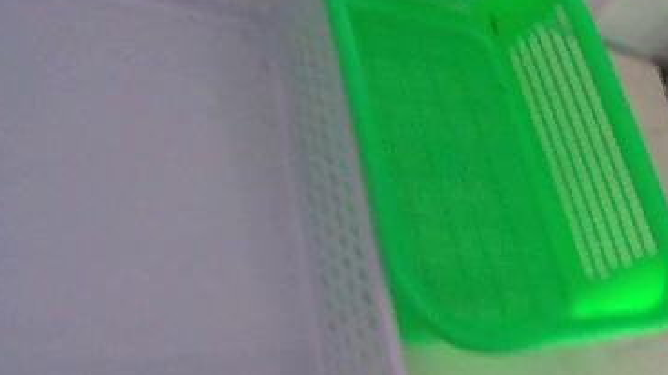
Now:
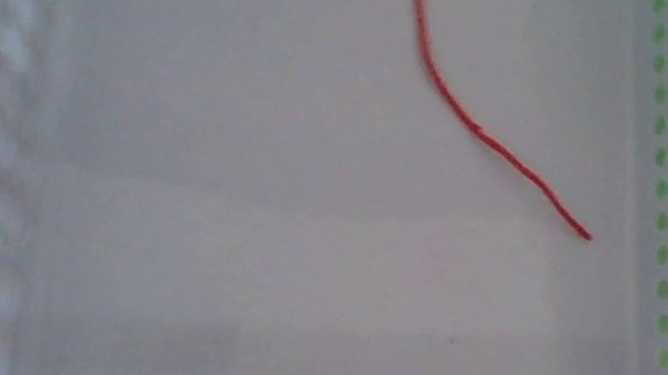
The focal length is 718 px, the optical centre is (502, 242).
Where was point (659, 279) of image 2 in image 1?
[325, 299]
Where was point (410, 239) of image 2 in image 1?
[135, 295]
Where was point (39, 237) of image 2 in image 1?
out of view
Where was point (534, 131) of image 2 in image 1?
[223, 218]
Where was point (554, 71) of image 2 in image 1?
[234, 178]
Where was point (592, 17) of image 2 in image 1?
[258, 141]
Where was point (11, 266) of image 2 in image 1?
out of view
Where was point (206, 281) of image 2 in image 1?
out of view
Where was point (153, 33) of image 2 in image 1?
out of view
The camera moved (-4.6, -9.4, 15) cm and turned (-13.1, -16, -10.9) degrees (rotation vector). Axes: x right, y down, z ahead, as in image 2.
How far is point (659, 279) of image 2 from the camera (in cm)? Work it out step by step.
Same point in image 1: (325, 299)
Lens distortion: small
Without the rotation = (325, 299) rotated by (13.1, 16, 10.9) degrees = (536, 119)
Disparity in y = 119 − 279 = -160 px
Pixels from centre = 119 − 242 = -123 px
Depth = (focal length × move down − pixels from centre × move ahead) ÷ disparity = (718 × (-9.4) − (-123) × 15) ÷ (-160) = (-6749.2 − (-1845)) ÷ (-160) = -4904.2 ÷ (-160) = 30.7 cm
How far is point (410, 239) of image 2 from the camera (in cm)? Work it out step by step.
Same point in image 1: (135, 295)
Lens distortion: small
Without the rotation = (135, 295) rotated by (13.1, 16, 10.9) degrees = (369, 85)
Disparity in y = 85 − 239 = -154 px
Pixels from centre = 85 − 242 = -157 px
Depth = (focal length × move down − pixels from centre × move ahead) ÷ disparity = (718 × (-9.4) − (-157) × 15) ÷ (-154) = (-6749.2 − (-2355)) ÷ (-154) = -4394.2 ÷ (-154) = 28.5 cm
